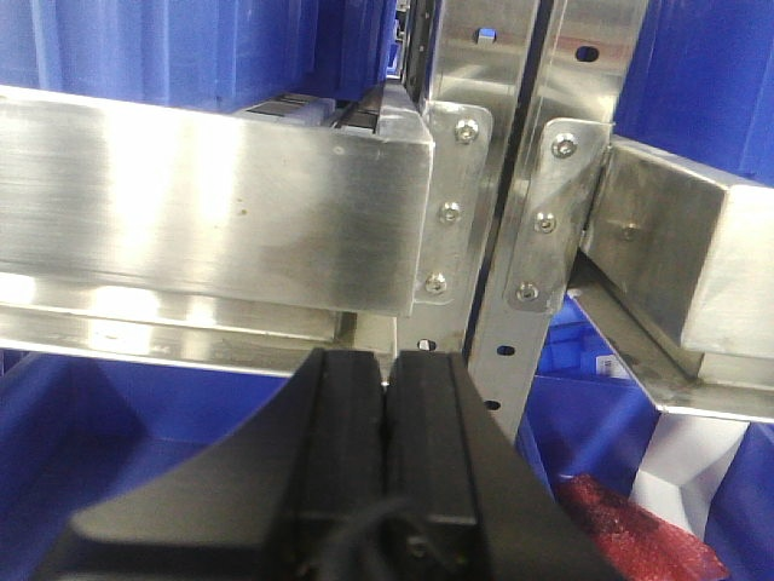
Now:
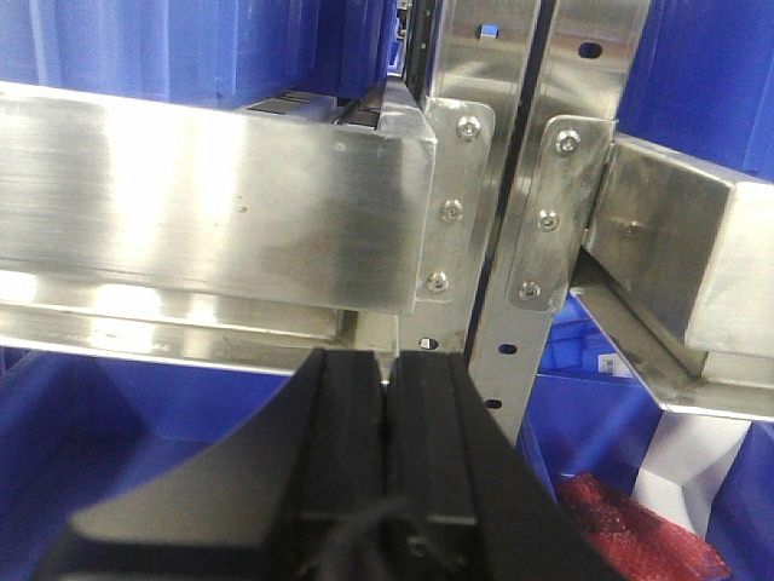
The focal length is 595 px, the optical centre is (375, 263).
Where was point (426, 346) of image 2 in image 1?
[424, 348]
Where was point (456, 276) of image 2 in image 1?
[454, 278]
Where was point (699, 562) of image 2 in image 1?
[697, 563]
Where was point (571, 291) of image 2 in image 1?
[568, 292]
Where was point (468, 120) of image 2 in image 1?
[466, 123]
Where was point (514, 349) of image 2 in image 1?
[512, 350]
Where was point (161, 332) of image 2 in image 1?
[160, 334]
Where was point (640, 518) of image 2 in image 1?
[638, 519]
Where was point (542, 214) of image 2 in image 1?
[539, 216]
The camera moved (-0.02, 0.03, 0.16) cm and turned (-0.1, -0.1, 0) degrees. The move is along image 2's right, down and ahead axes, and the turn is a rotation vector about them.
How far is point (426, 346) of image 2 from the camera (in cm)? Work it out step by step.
Same point in image 1: (424, 348)
Lens distortion: small
Corrected for the turn = (424, 348) rotated by (0.1, 0.1, 0) degrees = (425, 347)
Parallax in x = 425 − 426 = -1 px, too small to triangulate
Depth by eye ≈ 41.6 cm
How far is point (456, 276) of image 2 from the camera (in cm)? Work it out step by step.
Same point in image 1: (454, 278)
Lens distortion: small
Corrected for the turn = (454, 278) rotated by (0.1, 0.1, 0) degrees = (455, 277)
Parallax in x = 455 − 456 = -1 px, too small to triangulate
Depth by eye ≈ 36.7 cm
